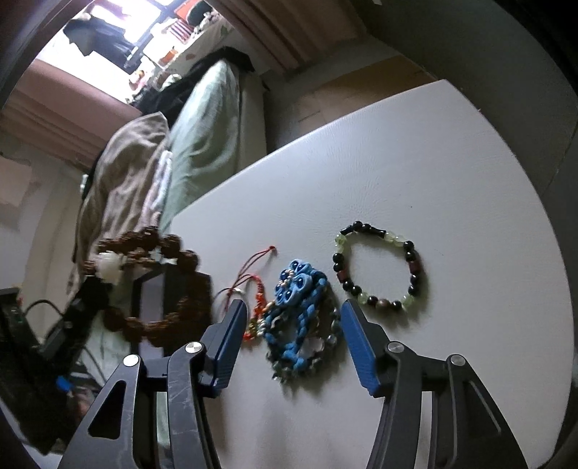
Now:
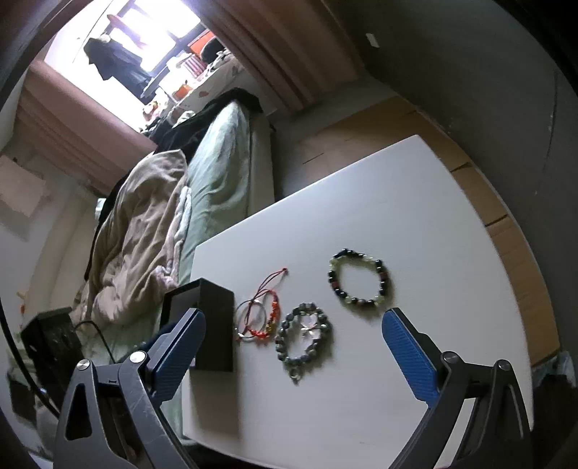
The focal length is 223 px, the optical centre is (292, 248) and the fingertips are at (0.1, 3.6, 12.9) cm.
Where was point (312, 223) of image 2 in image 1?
[309, 184]
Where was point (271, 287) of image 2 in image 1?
[255, 272]
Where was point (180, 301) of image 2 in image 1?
[151, 288]
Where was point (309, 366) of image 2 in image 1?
[306, 383]
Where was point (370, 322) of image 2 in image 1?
[393, 334]
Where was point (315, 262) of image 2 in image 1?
[311, 238]
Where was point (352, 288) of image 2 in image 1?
[369, 281]
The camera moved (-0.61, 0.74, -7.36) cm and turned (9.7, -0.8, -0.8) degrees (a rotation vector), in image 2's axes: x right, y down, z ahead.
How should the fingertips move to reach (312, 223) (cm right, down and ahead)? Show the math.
In image 1: (309, 184)
Lens distortion: small
With the camera's turn undone = (309, 184) rotated by (-9.7, 0.8, 0.8) degrees = (312, 224)
Shift in y = 224 - 223 = 1 px, too small to triangulate
Depth ~ 27.5 cm
Right of the camera ~ 2.6 cm
Down from the camera ~ -3.0 cm
Offset = (right, down, depth) - fingertips = (2.6, -3.0, 27.5) - (0.1, 3.6, 12.9) = (2.5, -6.6, 14.6) cm
Would closing now pinch that exact spot? no
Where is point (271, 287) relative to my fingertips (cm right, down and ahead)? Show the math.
In image 1: (255, 272)
Lens distortion: small
With the camera's turn undone = (255, 272) rotated by (-9.7, 0.8, 0.8) degrees = (256, 311)
Shift in y = 311 - 287 = 24 px
Pixels from centre = 311 - 248 = 63 px
Depth = (focal length * move down - pixels from centre * move ahead) / shift = (223 * 0.74 - 63 * (-7.36)) / 24 = (165.02 - (-463.68)) / 24 = 628.7 / 24 = 26.2 cm
Right of the camera = (x - centre x) * depth / focal length = (271 - 292) * 26.2 / 223 = -2.5 cm
Down from the camera = (y - centre y) * depth / focal length = (287 - 248) * 26.2 / 223 = 4.6 cm
Offset = (right, down, depth) - fingertips = (-2.5, 4.6, 26.2) - (0.1, 3.6, 12.9) = (-2.6, 1.0, 13.3) cm
Would closing now pinch that exact spot? no
